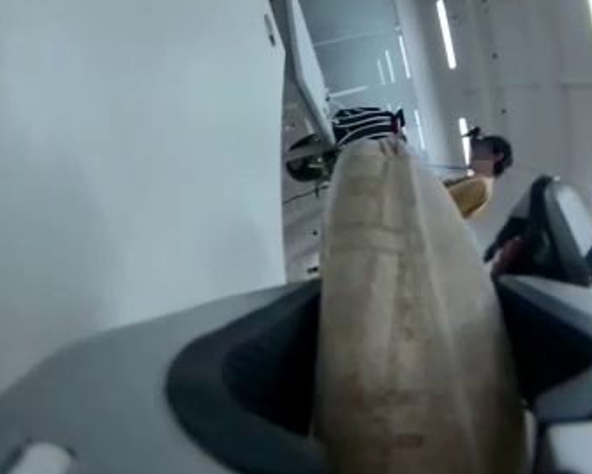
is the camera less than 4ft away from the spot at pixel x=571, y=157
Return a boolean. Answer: false
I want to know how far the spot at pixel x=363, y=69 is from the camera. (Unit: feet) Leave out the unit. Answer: 12.5
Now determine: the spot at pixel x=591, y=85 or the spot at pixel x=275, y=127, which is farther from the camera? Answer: spot at pixel x=591, y=85
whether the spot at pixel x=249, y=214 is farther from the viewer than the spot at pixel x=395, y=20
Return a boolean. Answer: false
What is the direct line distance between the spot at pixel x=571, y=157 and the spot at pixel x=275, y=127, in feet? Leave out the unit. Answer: 12.3
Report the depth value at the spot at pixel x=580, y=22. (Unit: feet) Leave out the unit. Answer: 3.2
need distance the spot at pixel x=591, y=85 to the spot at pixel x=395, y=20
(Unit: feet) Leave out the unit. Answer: 11.3
